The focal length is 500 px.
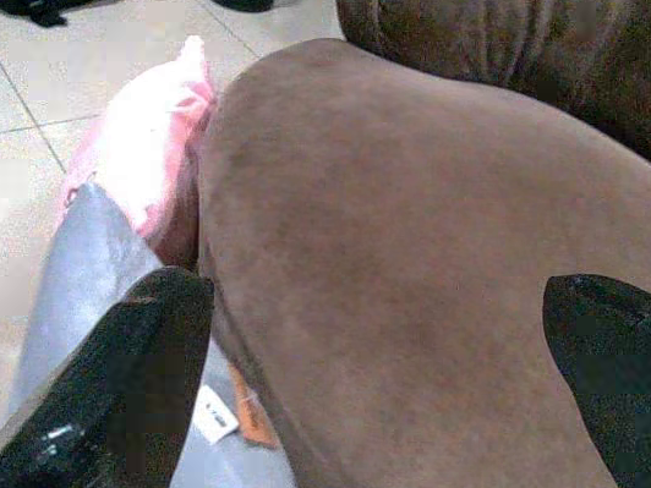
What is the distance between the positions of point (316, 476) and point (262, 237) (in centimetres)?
15.8

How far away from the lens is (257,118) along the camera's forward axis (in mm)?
434

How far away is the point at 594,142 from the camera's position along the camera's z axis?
53.8cm

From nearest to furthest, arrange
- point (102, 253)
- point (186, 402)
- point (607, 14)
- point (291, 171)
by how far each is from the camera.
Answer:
point (186, 402) < point (102, 253) < point (291, 171) < point (607, 14)

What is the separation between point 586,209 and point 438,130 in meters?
0.14

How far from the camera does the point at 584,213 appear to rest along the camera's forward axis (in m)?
0.40

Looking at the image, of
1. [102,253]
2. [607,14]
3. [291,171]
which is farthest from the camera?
[607,14]

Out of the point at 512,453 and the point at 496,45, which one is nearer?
the point at 512,453

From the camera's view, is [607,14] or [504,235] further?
[607,14]

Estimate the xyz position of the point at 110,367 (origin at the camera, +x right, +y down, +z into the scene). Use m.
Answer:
(-0.027, 0.016, 0.063)

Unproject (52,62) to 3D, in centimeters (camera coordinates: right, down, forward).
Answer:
(-57.6, -38.2, 106.8)

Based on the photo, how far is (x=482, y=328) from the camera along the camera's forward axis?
30.0 cm

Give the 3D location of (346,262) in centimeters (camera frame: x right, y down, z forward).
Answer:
(1.4, 1.2, 32.7)

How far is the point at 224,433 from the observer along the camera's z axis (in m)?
0.26

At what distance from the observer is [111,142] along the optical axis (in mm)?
449

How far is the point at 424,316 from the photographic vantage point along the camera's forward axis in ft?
1.00

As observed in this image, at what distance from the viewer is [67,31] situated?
1.16m

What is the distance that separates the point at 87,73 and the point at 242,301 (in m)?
0.95

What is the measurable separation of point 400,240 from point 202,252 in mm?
157

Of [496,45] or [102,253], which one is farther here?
[496,45]

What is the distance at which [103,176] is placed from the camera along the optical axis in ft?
1.37

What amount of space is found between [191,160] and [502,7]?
0.38 meters

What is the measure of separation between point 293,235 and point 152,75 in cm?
29.1
